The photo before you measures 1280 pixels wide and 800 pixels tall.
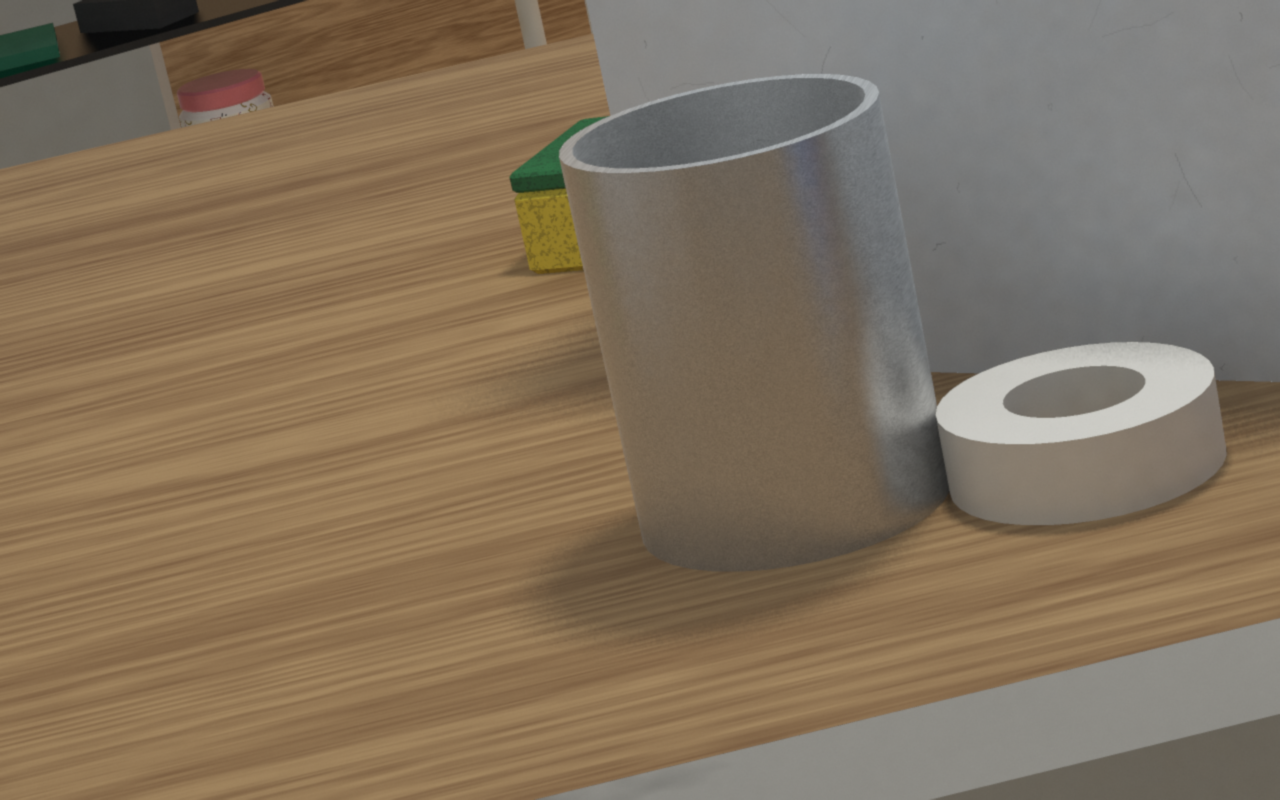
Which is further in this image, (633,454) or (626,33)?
(626,33)

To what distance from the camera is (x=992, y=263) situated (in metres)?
0.79

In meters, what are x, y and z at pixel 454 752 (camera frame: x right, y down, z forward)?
(-0.037, 0.071, 0.653)

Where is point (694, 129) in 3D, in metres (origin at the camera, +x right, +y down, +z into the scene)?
(0.013, -0.062, 0.750)

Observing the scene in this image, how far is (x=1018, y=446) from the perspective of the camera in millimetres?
699

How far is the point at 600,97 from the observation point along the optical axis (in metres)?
1.19

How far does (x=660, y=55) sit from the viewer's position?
829mm

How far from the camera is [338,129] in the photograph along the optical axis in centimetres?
122.4

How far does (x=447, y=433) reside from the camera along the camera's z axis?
0.85m

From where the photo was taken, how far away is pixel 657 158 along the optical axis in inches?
29.46

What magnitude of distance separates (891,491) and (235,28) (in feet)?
8.43

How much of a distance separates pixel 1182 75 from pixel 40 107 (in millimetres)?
2381

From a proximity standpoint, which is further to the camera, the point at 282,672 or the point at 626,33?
the point at 626,33

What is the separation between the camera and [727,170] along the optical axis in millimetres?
683

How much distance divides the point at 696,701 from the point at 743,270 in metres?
0.10

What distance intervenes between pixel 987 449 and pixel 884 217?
0.06 metres

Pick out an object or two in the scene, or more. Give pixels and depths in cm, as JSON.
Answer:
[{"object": "mug", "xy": [758, 321], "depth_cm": 69.3}]

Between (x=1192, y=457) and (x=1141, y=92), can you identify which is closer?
(x=1192, y=457)
